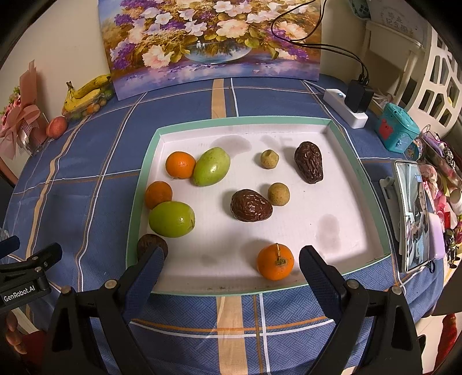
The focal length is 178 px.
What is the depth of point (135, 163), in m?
0.252
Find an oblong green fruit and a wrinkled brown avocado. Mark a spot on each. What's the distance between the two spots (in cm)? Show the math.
Oblong green fruit: pixel (211, 167), depth ≈ 19.6 cm
Wrinkled brown avocado: pixel (251, 205), depth ≈ 17.4 cm
Difference in the image plane ≈ 6.0 cm
Depth difference = 19.6 − 17.4 = 2.2 cm
Straight-line distance = √(difference in the image plane² + depth difference²) = √(6.0² + 2.2²) = 6.4 cm
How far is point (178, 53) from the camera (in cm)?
31.9
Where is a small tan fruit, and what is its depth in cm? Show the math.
Position in the image: (278, 194)
Edge pixels: (278, 182), (278, 206)
Size in pixels = 206 − 182 = 24 px
Actual size ≈ 2.6 cm
Distance = focal length × actual size / size in pixels = 178 × 2.6 / 24 = 19.3 cm
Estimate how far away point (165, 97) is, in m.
0.349
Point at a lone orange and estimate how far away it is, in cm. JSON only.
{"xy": [275, 261], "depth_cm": 14.7}
